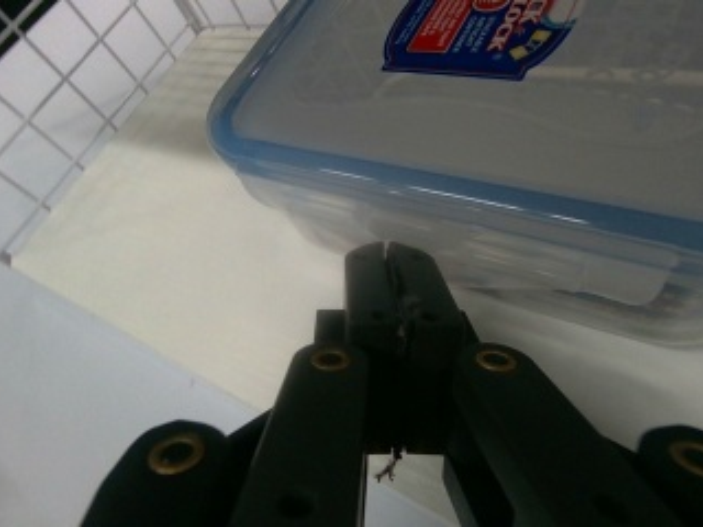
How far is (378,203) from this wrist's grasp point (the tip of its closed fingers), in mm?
33

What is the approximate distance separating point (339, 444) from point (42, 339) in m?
0.185

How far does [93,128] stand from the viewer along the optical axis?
0.267 metres

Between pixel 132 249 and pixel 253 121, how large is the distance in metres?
0.091

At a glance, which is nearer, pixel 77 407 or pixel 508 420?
pixel 508 420

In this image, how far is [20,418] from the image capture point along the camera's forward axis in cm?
17.4

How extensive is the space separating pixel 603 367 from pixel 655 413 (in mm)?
13

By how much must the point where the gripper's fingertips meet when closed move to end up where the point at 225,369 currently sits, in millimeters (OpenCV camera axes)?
(-43, 25, 26)

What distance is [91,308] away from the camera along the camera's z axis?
171mm

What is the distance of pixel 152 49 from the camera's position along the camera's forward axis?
290 millimetres

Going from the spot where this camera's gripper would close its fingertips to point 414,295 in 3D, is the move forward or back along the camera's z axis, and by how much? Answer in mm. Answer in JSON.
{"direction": "back", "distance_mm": 28}

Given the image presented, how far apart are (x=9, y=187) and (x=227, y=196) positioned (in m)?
0.176

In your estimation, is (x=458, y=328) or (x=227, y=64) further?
(x=227, y=64)

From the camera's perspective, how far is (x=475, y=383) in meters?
0.069

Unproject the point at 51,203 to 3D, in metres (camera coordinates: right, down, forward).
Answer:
(-0.156, -0.031, 0.242)

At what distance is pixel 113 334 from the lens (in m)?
0.180

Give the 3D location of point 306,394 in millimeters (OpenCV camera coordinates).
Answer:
(-6, 18, 66)

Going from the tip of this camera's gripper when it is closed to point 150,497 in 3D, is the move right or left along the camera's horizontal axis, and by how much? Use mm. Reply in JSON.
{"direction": "left", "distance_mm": 28}

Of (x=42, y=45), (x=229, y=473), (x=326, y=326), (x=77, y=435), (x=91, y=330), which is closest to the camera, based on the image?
(x=229, y=473)

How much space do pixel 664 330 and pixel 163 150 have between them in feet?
0.629

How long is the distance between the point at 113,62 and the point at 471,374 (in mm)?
324

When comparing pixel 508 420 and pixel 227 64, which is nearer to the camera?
pixel 508 420

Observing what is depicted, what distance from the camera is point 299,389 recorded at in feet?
0.220

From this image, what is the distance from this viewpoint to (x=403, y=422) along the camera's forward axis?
0.269ft

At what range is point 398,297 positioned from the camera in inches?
3.43

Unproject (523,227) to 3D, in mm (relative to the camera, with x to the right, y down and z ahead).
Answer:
(28, -6, 77)

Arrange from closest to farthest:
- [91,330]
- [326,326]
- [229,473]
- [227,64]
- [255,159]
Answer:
[229,473], [326,326], [255,159], [91,330], [227,64]
